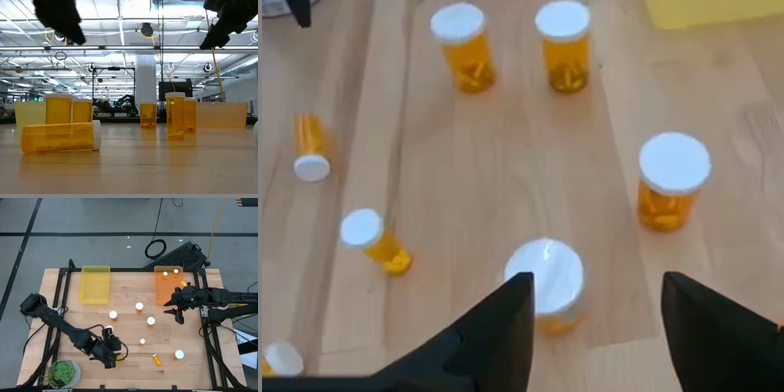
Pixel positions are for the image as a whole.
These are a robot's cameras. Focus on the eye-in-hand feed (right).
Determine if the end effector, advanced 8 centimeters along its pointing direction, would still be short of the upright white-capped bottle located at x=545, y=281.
yes

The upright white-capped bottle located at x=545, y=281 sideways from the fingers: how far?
left by 1.6 centimeters

